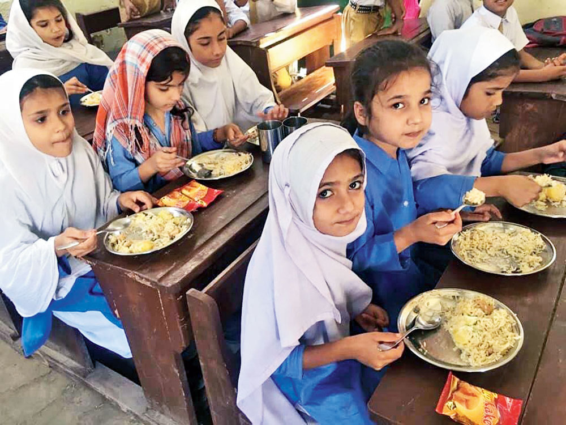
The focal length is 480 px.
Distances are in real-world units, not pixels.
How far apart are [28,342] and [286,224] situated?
133cm

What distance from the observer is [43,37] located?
3.19 m

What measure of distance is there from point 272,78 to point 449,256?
214 cm

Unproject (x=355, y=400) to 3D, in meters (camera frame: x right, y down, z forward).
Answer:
(0.19, 0.50, 1.27)

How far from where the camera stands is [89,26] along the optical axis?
401cm

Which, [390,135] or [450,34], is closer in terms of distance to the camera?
[390,135]

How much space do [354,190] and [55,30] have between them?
2.79 m

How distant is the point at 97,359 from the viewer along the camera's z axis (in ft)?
7.62

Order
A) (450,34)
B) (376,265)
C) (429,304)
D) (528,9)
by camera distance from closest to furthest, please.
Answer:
(429,304)
(376,265)
(450,34)
(528,9)

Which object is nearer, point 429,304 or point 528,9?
point 429,304

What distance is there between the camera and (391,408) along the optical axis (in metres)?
0.91

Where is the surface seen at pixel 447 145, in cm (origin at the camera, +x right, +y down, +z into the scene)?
(62, -25, 182)

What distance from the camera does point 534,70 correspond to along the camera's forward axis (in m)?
2.77

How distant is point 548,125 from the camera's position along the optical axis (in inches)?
111

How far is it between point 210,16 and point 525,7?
356cm

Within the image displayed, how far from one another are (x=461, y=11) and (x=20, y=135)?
128 inches

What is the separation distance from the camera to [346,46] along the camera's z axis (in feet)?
15.2

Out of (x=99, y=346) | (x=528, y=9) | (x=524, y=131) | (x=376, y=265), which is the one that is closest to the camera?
(x=376, y=265)

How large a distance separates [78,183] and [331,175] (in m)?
1.18

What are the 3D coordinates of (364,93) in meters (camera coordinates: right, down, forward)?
(0.26, -0.38, 1.52)

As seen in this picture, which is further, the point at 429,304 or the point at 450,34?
the point at 450,34

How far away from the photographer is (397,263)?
1428 millimetres

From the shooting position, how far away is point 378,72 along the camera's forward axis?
1468mm
